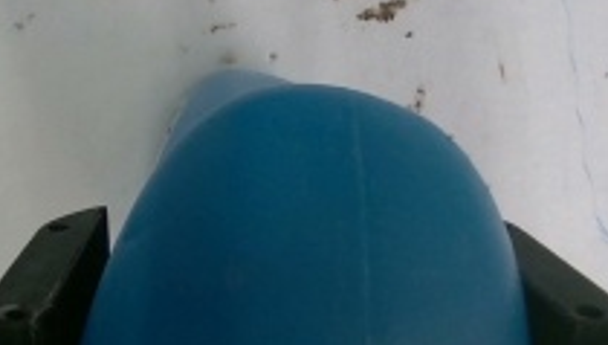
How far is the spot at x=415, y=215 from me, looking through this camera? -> The spot at x=415, y=215 has a depth from the camera of 8.0 centimetres.
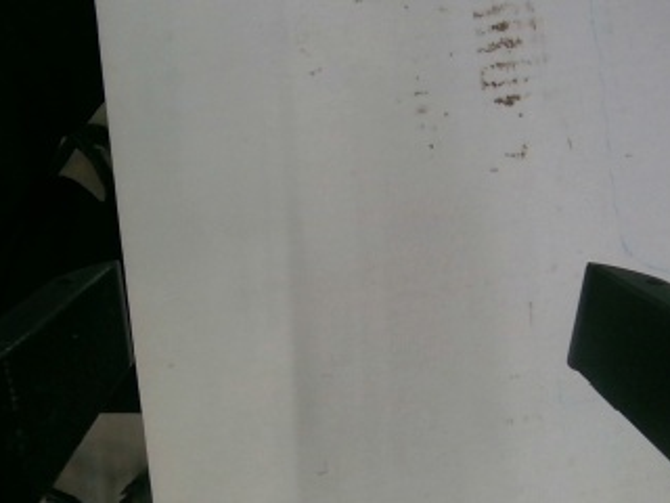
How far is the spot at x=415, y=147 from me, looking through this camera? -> The spot at x=415, y=147 has a depth from the camera of 27.5 centimetres.
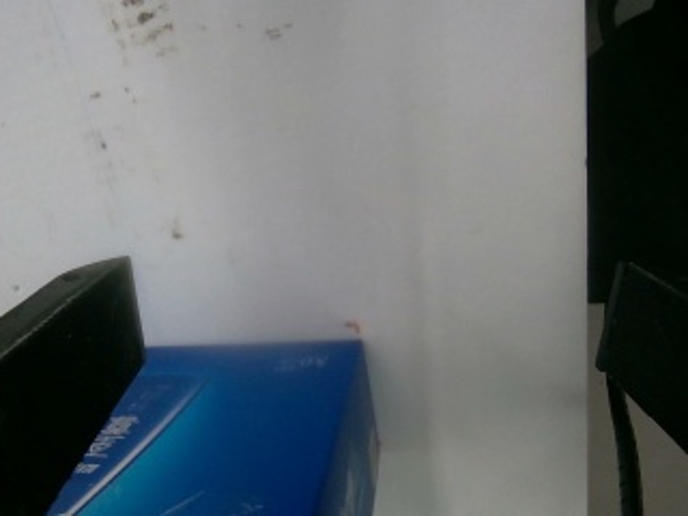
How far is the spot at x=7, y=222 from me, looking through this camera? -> The spot at x=7, y=222 has a depth from the camera of 33.2 centimetres.
